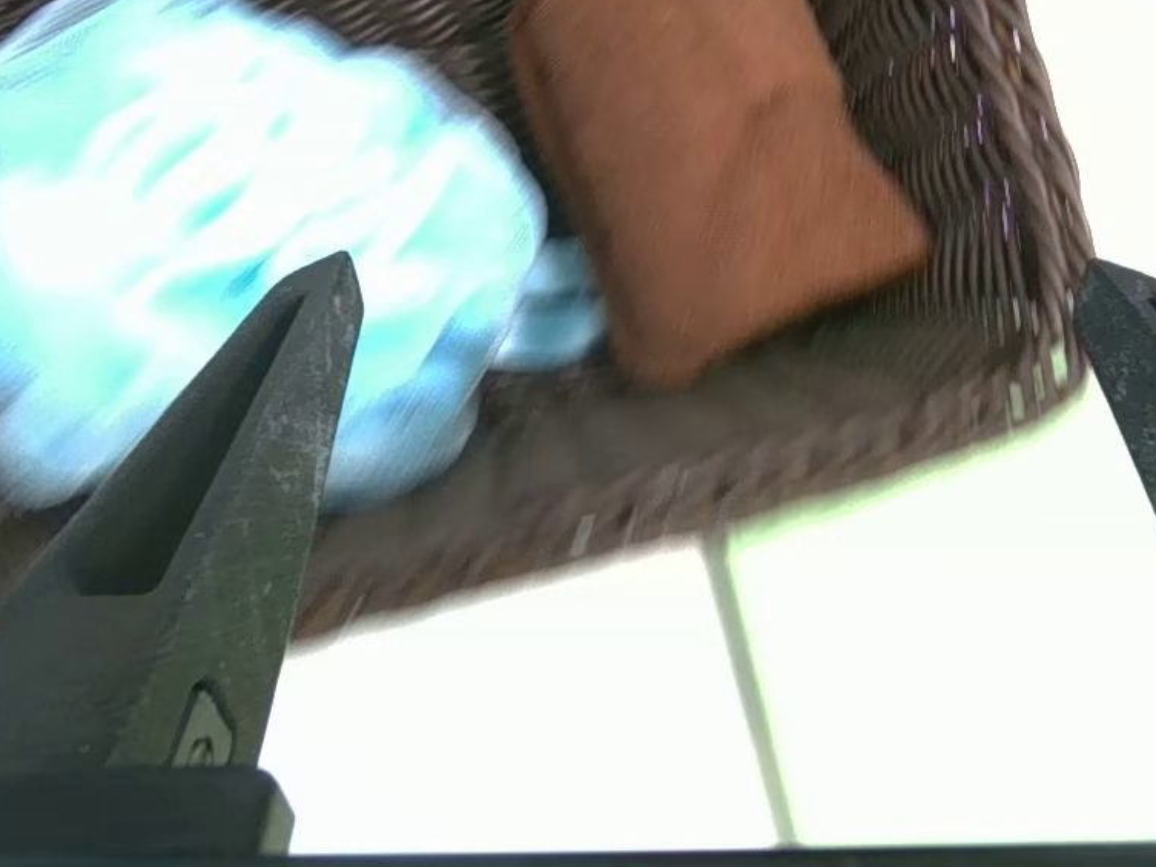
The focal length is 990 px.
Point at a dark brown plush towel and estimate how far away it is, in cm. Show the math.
Location: (746, 220)
Opposite edges: (560, 191), (831, 61)
Span in pixels = √((831 − 560)² + (191 − 61)²) = 301 px
True span ≈ 8.9 cm
Distance from the camera = focal length × true span ÷ span in pixels = 990 × 8.9 ÷ 301 = 29.3 cm
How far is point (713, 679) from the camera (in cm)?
30.8
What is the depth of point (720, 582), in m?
0.31
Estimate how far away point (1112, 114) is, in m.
0.35
